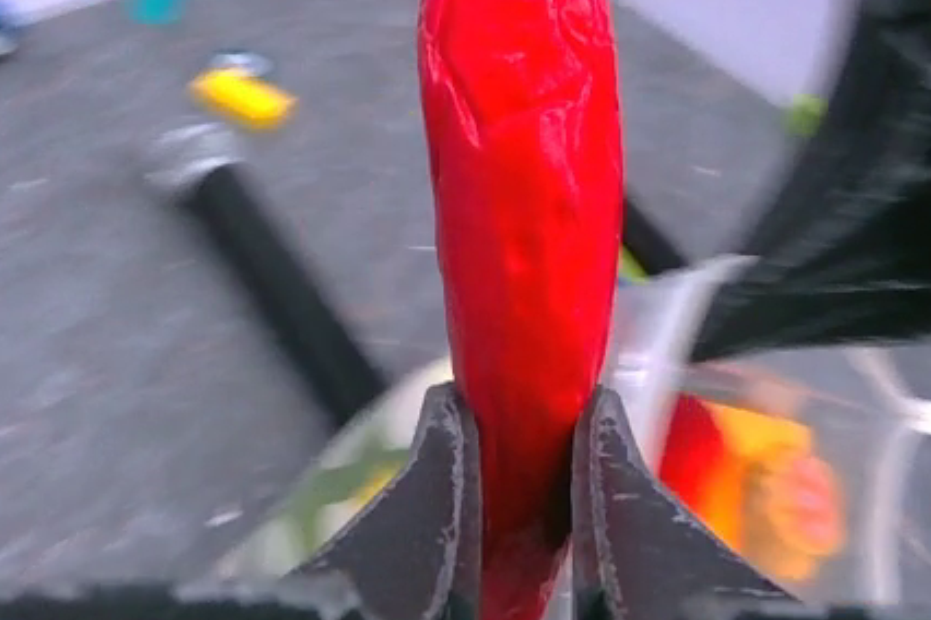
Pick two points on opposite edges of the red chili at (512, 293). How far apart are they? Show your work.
Physical size ≈ 2.2 cm
Endpoints: (444, 301), (614, 283)
Size in pixels = √((614 - 444)² + (301 - 283)²) = 171 px
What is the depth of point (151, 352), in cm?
47.7
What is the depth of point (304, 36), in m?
0.687
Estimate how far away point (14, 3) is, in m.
0.612
